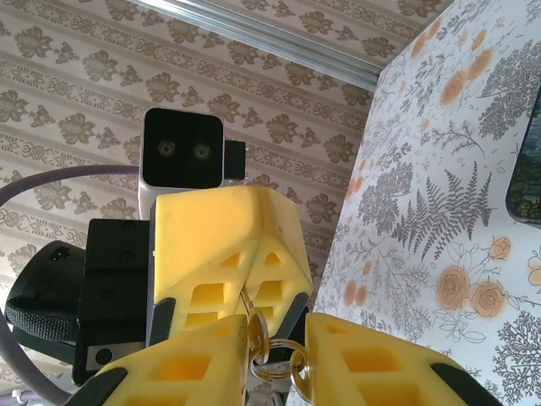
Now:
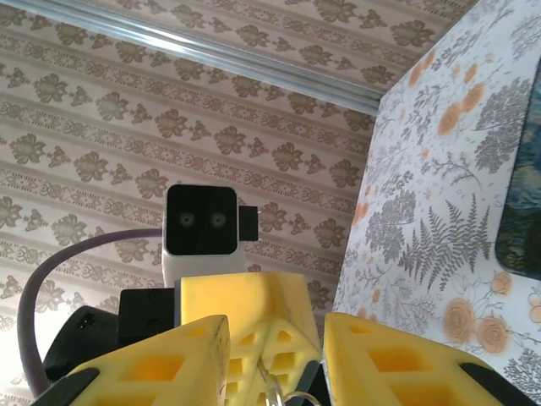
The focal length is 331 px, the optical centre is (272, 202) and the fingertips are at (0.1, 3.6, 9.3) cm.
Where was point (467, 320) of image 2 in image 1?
[461, 286]
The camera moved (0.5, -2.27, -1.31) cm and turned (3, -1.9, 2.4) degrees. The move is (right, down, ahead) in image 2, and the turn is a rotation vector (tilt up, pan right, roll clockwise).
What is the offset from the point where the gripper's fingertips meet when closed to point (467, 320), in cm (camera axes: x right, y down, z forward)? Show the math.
Same point in image 1: (461, 286)
Lens distortion: small
Corrected for the turn = (461, 286) rotated by (-3, 1.9, -2.4) degrees = (483, 298)
Parallax in y = 298 - 320 = -22 px
Pixels from centre = 298 - 202 = 96 px
Depth = (focal length · move down - pixels from centre · move ahead) / parallax = (331 · (-2.27) - 96 · (-1.31)) / (-22) = (-751.37 - (-125.76)) / (-22) = -625.61 / (-22) = 28.4 cm
Right of the camera ≈ 16.9 cm
Down from the camera ≈ 10.2 cm
From the fingertips = (right, down, depth) - fingertips = (16.9, 10.2, 28.4) - (0.1, 3.6, 9.3) = (16.8, 6.6, 19.1) cm
If I closed now, would that point be between the fingertips? no
